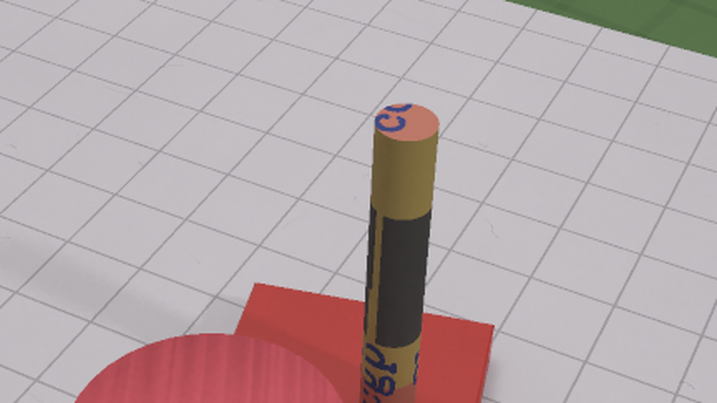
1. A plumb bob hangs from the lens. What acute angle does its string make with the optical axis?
roughly 51 deg
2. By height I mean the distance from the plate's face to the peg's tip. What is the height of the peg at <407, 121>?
roughly 7.0cm
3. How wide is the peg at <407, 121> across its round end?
roughly 1.1cm
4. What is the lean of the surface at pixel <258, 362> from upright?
roughly 90 deg
